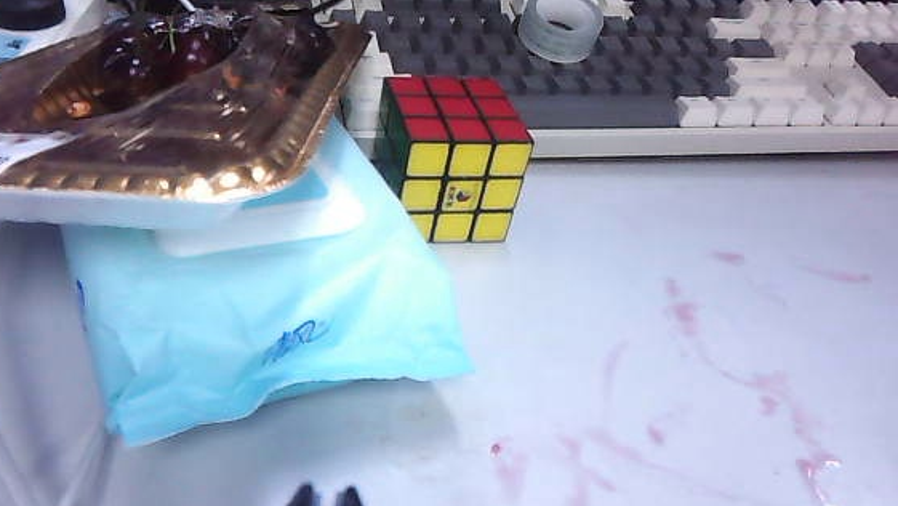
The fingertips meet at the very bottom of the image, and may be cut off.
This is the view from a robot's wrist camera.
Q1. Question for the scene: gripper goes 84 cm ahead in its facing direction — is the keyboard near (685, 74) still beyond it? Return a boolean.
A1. false

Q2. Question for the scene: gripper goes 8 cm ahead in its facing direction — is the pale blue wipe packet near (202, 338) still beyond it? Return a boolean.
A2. true

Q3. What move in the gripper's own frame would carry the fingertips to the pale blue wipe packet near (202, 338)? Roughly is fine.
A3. It's 5 cm left, 6 cm down and 11 cm forward.

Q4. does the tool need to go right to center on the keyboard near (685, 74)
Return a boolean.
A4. true

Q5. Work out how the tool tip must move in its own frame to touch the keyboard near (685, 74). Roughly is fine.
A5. The TCP reaches the keyboard near (685, 74) after a tool-frame translation of 18 cm right, 6 cm down and 36 cm forward.

